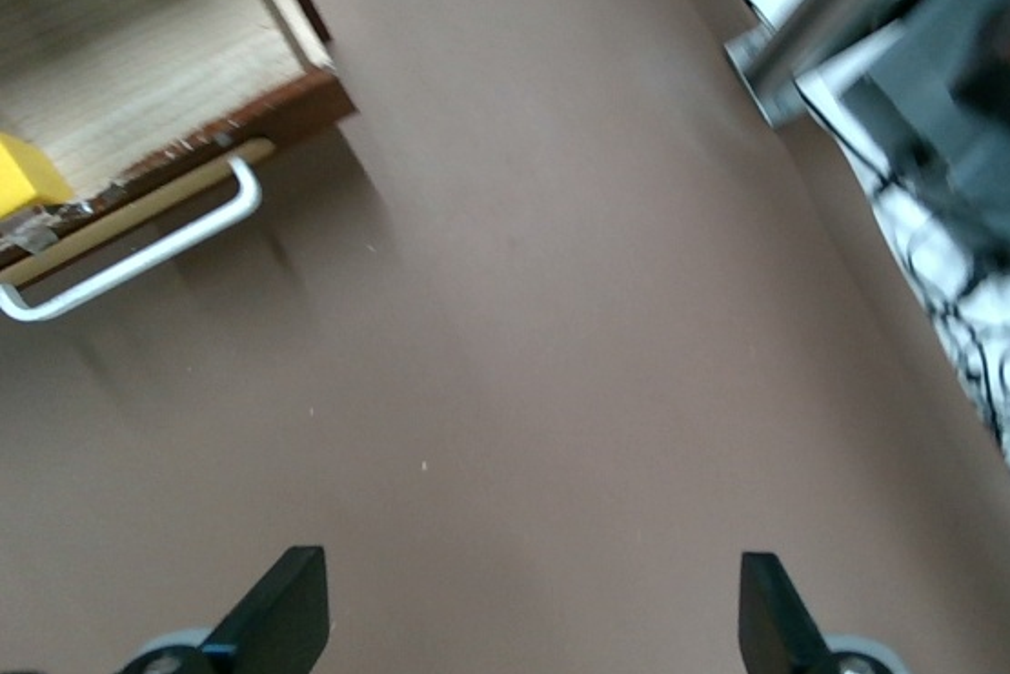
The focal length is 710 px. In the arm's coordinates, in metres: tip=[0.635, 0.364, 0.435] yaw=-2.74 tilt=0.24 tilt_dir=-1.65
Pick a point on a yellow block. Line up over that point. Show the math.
Yellow block: pixel (30, 181)
Going straight down, the gripper lands at: (512, 433)
Gap right in the picture ~ -0.281 m
Gap up in the picture ~ 0.163 m
Picture right, in the arm's axes = (cos(yaw), sin(yaw)) = (cos(-2.74), sin(-2.74)) = (-0.920, -0.391)
Picture up, in the arm's axes = (-sin(yaw), cos(yaw)) = (0.391, -0.920)
Move = gap right * picture right + gap up * picture up = -0.281 * (-0.920, -0.391) + 0.163 * (0.391, -0.920) = (0.322, -0.040) m
New position = tip + move = (0.635, 0.364) + (0.322, -0.040) = (0.957, 0.324) m
Length of the move = sqrt(0.322**2 + (-0.040)**2) = 0.324 m
Already lined up (within 0.02 m)? 0.324 >= 0.02, so no
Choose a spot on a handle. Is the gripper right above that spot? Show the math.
Handle: pixel (244, 201)
Going straight down, the gripper lands at: (512, 433)
Gap right in the picture ~ -0.168 m
Gap up in the picture ~ 0.157 m
Picture right, in the arm's axes = (cos(yaw), sin(yaw)) = (cos(-2.74), sin(-2.74)) = (-0.920, -0.391)
Picture up, in the arm's axes = (-sin(yaw), cos(yaw)) = (0.391, -0.920)
Move = gap right * picture right + gap up * picture up = -0.168 * (-0.920, -0.391) + 0.157 * (0.391, -0.920) = (0.216, -0.079) m
New position = tip + move = (0.635, 0.364) + (0.216, -0.079) = (0.851, 0.285) m
Length of the move = sqrt(0.216**2 + (-0.079)**2) = 0.230 m
Lined up (within 0.02 m)? 0.230 >= 0.02, so no
